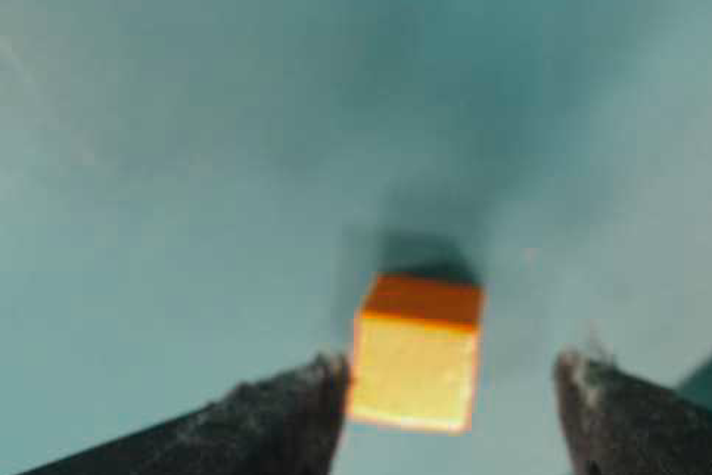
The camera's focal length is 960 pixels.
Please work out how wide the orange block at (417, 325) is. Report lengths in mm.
26 mm.
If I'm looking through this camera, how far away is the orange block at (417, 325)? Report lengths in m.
0.197 m.
